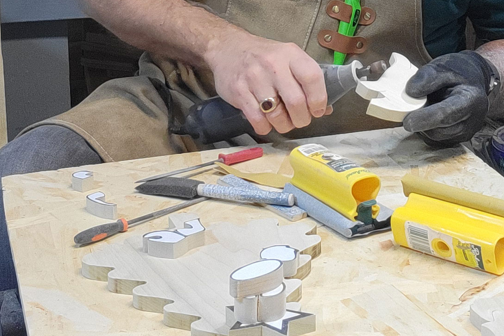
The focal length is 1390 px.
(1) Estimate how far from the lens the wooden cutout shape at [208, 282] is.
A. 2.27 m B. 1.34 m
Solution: B. 1.34 m
